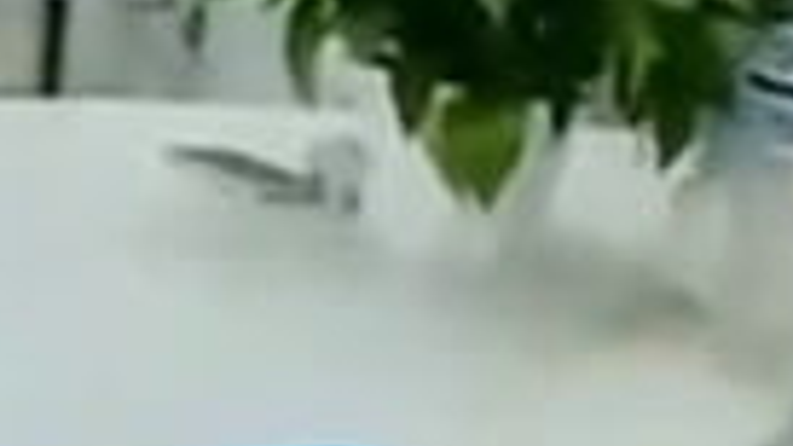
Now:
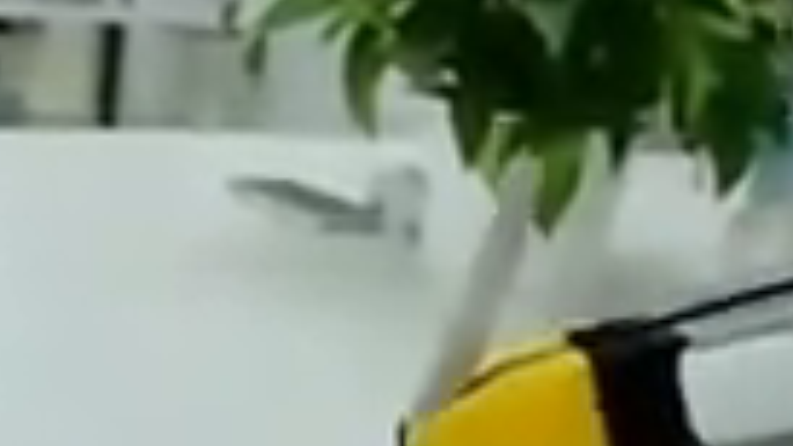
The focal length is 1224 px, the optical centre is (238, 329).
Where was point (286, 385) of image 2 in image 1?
[221, 355]
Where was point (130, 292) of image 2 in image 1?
[68, 263]
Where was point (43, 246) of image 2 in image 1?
out of view
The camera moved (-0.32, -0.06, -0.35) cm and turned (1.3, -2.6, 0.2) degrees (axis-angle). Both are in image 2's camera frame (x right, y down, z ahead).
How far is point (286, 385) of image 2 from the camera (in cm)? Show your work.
In image 1: (221, 355)
Lens distortion: small
Without the rotation = (221, 355) rotated by (-1.3, 2.6, -0.2) degrees = (277, 383)
Parallax in x = 277 - 286 = -9 px, too small to triangulate
Depth ≈ 62.5 cm
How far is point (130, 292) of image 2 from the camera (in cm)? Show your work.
In image 1: (68, 263)
Lens distortion: small
Without the rotation = (68, 263) rotated by (-1.3, 2.6, -0.2) degrees = (124, 292)
Parallax in x = 124 - 130 = -6 px, too small to triangulate
Depth ≈ 74.4 cm
